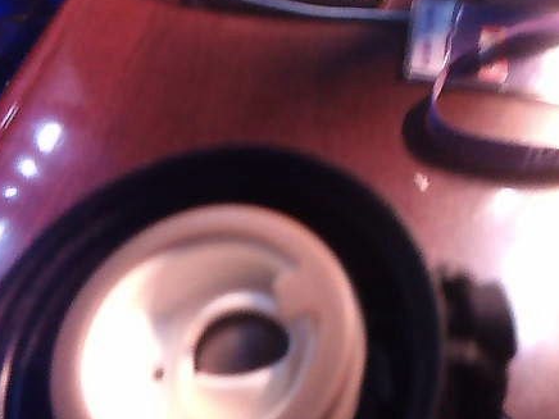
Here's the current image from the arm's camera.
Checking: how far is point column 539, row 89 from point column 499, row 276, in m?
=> Just about 0.104 m.
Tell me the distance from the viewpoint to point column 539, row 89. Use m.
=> Approximately 0.262 m.
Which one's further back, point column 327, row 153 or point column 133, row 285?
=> Point column 327, row 153 is deeper.
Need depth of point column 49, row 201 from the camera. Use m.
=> Estimated at 0.228 m.
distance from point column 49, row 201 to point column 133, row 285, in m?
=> I get 0.161 m.
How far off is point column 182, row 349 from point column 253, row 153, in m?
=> 0.030 m
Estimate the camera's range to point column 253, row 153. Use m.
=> It's roughly 0.088 m from the lens.
